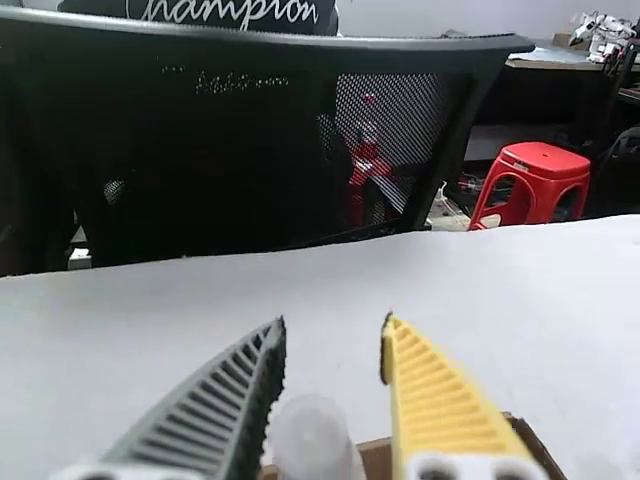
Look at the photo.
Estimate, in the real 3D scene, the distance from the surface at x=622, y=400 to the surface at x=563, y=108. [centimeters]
approx 222.9 cm

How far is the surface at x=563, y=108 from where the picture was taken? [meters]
Estimated at 2.172 m.

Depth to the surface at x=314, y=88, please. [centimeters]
Approximately 47.3 cm.

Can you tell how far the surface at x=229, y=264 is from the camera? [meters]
I'd say 0.416 m.

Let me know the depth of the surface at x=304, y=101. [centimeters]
Close to 48.6 cm.

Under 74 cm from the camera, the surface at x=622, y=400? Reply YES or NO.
YES.

